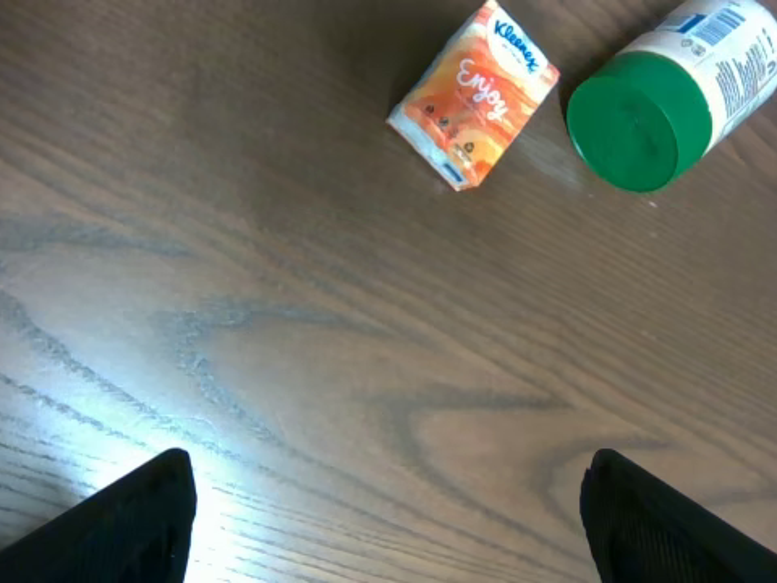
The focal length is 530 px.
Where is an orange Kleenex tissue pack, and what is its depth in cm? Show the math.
Location: (463, 114)
Edges: (426, 159), (526, 35)
Span in the image = √((526 − 426)² + (159 − 35)²) = 159 px
Physical span ≈ 7.5 cm
Distance from the camera = focal length × physical span ÷ span in the image = 530 × 7.5 ÷ 159 = 25.0 cm
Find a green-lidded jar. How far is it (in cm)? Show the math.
Location: (682, 86)
Edges: (638, 39), (719, 138)
Span in the image = √((719 − 638)² + (138 − 39)²) = 128 px
Physical span ≈ 6.0 cm
Distance from the camera = focal length × physical span ÷ span in the image = 530 × 6.0 ÷ 128 = 24.8 cm
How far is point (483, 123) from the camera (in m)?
0.24
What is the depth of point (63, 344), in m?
0.22
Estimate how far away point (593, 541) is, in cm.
9.1
